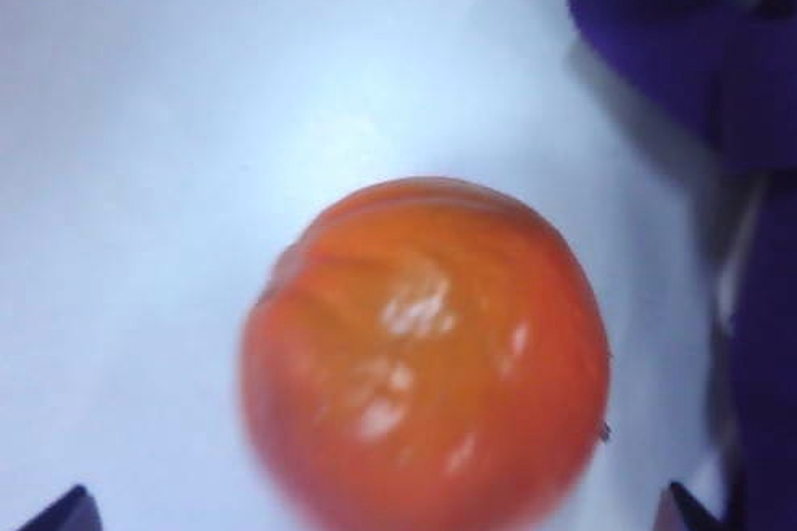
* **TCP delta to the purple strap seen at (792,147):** 8.6 centimetres to the right, 0.6 centimetres up, 9.1 centimetres forward.
